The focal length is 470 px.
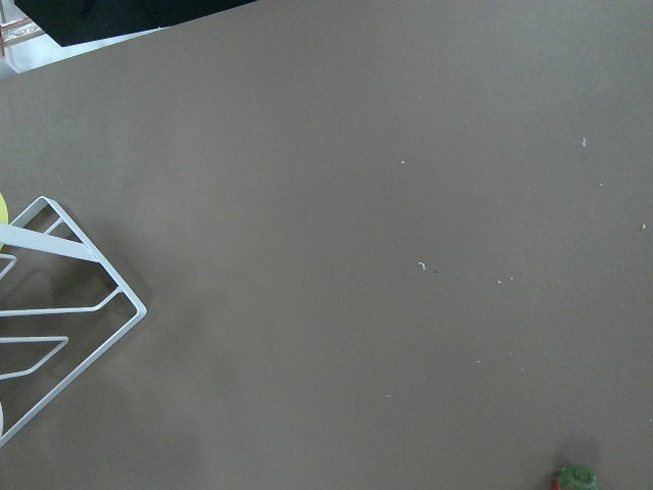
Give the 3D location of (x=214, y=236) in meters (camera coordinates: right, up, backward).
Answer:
(-0.092, 0.009, -0.391)

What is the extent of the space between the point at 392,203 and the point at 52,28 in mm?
375

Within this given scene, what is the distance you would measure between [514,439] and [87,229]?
38.0 cm

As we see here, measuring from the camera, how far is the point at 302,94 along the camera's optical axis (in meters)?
0.404

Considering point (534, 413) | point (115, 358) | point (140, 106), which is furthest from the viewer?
point (140, 106)

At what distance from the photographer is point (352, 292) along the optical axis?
378 millimetres

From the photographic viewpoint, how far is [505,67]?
397 millimetres

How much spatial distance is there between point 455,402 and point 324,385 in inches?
3.95

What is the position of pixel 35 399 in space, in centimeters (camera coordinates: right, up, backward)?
(-23.4, -12.2, -37.9)

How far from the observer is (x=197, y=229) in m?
0.393

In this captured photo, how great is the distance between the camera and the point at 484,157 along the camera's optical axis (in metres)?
0.387

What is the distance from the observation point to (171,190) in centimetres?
39.9

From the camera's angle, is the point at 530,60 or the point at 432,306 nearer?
the point at 432,306

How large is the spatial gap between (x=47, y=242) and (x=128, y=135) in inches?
4.99

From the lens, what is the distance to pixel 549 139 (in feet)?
1.266

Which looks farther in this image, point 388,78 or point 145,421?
point 388,78

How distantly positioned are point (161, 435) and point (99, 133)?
25.8 centimetres

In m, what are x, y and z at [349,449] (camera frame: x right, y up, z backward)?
(0.017, -0.154, -0.361)

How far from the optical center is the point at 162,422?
372mm

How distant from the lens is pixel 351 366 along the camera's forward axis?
370 mm

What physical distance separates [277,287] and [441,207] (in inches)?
5.80

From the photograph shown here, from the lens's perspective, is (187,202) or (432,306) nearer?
(432,306)

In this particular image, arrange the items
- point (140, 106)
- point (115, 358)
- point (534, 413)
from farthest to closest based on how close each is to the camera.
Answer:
point (140, 106)
point (115, 358)
point (534, 413)
